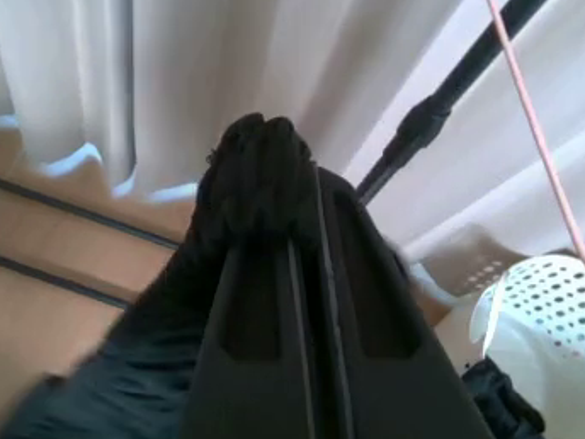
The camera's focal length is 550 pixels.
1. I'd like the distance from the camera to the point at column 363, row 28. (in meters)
Close to 0.74 meters.
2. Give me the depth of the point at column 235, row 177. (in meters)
0.11 meters from the camera.
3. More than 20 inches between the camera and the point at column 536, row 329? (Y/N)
Y
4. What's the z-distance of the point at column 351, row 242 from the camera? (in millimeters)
Around 104 millimeters.
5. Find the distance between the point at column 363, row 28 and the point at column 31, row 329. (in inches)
It's about 35 inches.
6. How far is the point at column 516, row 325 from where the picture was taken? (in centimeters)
It's roughly 133 centimeters from the lens.
